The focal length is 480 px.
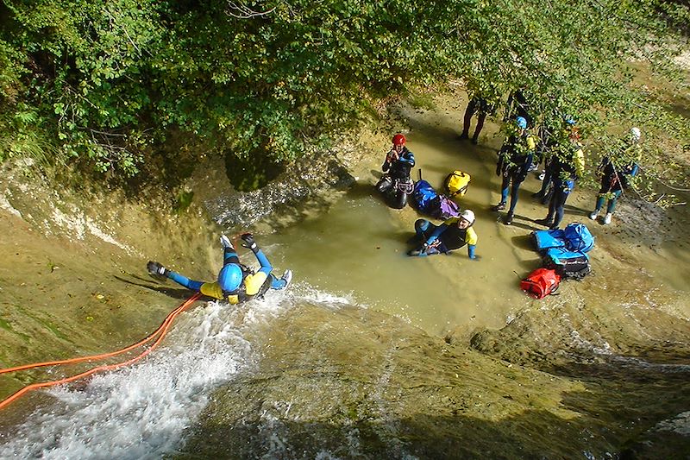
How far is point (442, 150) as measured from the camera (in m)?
11.5

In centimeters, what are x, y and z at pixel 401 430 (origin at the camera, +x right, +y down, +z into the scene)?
(51, 181, 430)

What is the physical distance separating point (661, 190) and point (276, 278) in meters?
9.35

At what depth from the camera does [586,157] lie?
11.2 metres

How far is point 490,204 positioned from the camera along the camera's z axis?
10219mm

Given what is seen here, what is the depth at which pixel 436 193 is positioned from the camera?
1006cm

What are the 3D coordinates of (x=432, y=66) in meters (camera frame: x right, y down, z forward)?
(1.42, -2.65, 7.69)

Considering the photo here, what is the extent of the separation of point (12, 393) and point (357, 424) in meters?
3.01

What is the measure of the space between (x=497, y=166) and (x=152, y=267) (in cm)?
789

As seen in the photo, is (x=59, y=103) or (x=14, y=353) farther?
(x=59, y=103)

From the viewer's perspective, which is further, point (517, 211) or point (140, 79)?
point (517, 211)

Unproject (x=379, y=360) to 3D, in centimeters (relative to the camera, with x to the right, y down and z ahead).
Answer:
(42, 160, 583)

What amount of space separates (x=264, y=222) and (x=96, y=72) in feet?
13.3

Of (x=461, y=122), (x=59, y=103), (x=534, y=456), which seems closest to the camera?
(x=534, y=456)

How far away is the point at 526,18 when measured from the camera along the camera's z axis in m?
7.38

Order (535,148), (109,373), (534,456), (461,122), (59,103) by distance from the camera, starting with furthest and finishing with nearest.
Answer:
(461,122) > (535,148) > (59,103) > (109,373) > (534,456)

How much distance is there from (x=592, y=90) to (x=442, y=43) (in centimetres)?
248

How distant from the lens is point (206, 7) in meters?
7.12

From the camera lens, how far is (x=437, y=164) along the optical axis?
11.1 m

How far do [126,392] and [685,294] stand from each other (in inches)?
362

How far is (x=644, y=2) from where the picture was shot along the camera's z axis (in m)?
8.38

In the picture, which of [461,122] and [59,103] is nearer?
[59,103]

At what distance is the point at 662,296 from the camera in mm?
8492
